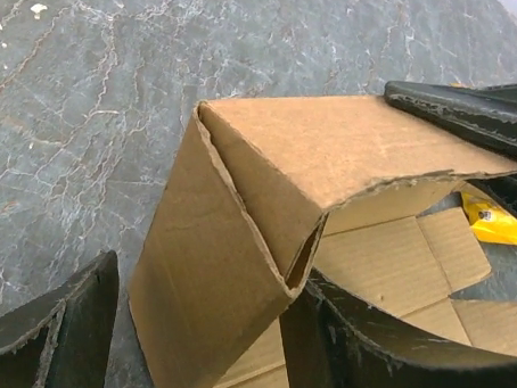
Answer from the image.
Is the box near (290,186) on the gripper's right or left side?
=> right
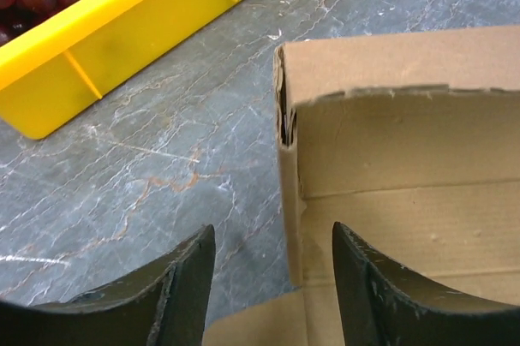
Is the yellow tray near (64,63) on the gripper's right or left side?
=> left
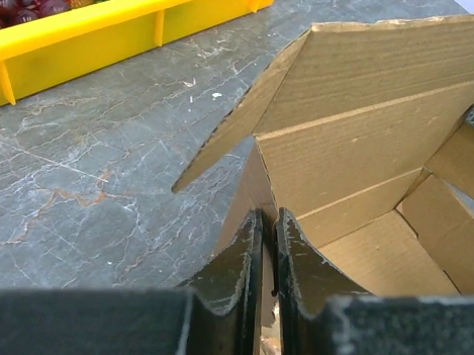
Is the box near (4,66) on the gripper's right or left side?
=> left
